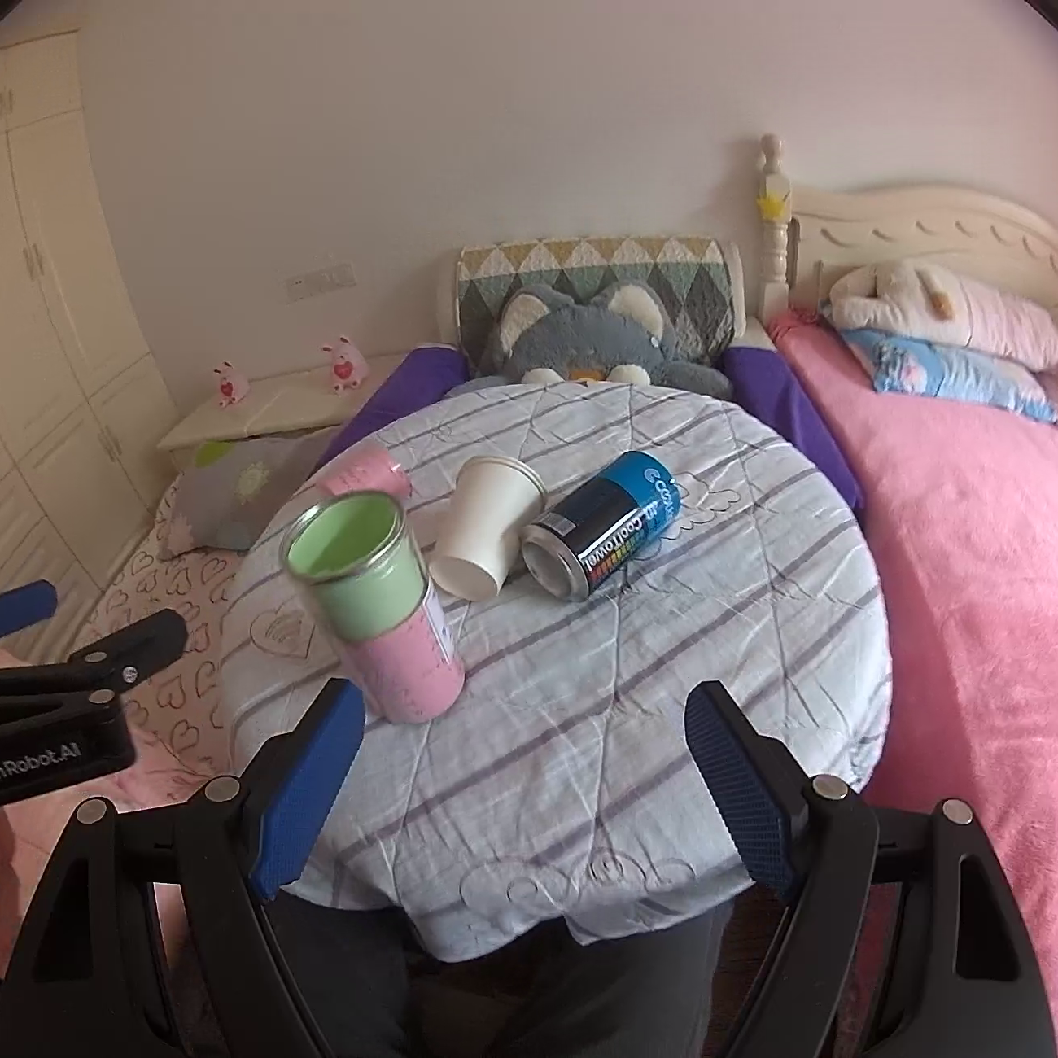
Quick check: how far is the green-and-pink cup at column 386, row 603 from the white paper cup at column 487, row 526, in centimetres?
Taking depth into account, the green-and-pink cup at column 386, row 603 and the white paper cup at column 487, row 526 are 12.7 centimetres apart.
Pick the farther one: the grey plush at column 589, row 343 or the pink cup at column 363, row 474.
Between the grey plush at column 589, row 343 and the pink cup at column 363, row 474, the greater distance from the camera belongs to the grey plush.
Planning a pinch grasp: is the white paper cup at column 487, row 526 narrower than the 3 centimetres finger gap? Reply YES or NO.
NO
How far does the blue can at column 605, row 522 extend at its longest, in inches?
Physically, the blue can at column 605, row 522 is about 4.9 inches in length.
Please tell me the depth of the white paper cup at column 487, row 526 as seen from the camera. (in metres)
Along the camera's viewing axis, the white paper cup at column 487, row 526 is 0.341 metres out.
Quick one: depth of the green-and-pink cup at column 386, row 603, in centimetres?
Relative to the camera, the green-and-pink cup at column 386, row 603 sits at a depth of 22.9 centimetres.
